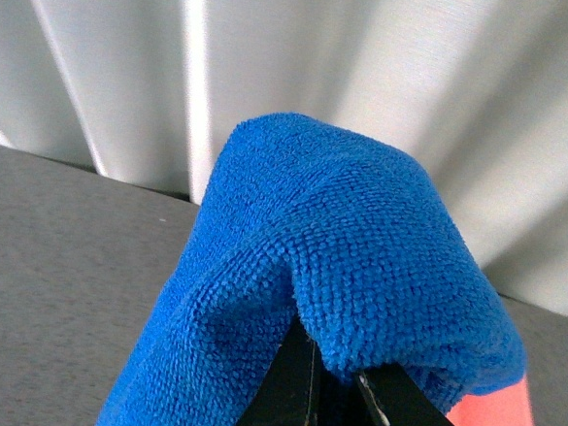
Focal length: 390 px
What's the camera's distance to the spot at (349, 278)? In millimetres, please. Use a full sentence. Along the camera's viewing axis, the spot at (349, 278) is 74 millimetres out.
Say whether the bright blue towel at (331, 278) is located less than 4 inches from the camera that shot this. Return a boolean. true
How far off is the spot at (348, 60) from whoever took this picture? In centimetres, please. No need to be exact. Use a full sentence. From where the picture was taken, the spot at (348, 60) is about 32 centimetres away.
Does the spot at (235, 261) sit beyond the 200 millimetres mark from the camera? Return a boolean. false
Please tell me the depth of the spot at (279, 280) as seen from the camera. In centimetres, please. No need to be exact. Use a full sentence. The spot at (279, 280) has a depth from the camera of 8 centimetres.
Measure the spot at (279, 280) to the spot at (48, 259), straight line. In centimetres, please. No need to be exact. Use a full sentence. Taking depth into account, the spot at (279, 280) and the spot at (48, 259) are 48 centimetres apart.
